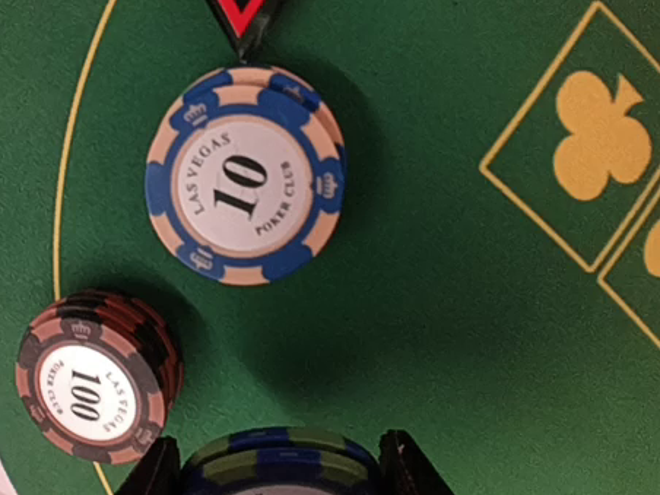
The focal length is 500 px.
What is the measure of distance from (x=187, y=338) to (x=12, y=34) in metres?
0.091

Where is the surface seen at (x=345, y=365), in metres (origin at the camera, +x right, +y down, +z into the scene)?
(0.004, 0.029, 0.123)

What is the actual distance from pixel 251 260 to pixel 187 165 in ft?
0.074

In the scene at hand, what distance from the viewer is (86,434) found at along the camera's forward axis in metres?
0.107

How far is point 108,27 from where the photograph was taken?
0.103 m

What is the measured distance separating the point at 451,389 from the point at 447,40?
86 millimetres

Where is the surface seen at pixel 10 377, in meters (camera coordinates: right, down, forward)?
(-0.091, 0.040, 0.123)

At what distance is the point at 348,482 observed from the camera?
0.080m

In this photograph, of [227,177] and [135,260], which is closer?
[227,177]

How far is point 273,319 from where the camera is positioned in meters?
0.120

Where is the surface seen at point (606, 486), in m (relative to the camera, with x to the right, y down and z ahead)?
(0.092, 0.079, 0.136)

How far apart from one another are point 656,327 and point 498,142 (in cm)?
7.4

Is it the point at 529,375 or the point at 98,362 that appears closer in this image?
the point at 98,362

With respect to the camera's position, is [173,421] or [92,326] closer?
[92,326]

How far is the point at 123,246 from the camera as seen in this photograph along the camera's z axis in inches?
4.52

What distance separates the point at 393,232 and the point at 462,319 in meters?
0.028

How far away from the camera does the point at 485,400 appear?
12.6 centimetres

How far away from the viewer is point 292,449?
0.078m

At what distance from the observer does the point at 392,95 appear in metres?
0.109

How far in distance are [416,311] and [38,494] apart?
0.133m

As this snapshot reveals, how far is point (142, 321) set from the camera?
0.358 feet
